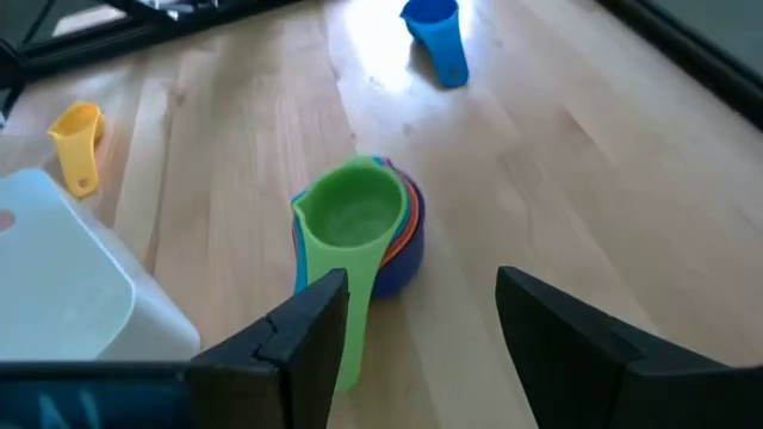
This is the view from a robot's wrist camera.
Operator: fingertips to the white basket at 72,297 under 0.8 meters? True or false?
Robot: true
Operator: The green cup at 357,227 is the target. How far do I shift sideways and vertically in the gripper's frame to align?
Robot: 0.028 meters left / 0.037 meters down
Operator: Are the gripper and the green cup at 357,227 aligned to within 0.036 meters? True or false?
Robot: false
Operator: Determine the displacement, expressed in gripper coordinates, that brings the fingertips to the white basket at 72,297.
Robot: 0.258 meters left / 0.111 meters down / 0.165 meters forward
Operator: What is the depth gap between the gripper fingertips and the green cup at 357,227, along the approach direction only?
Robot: 0.131 meters
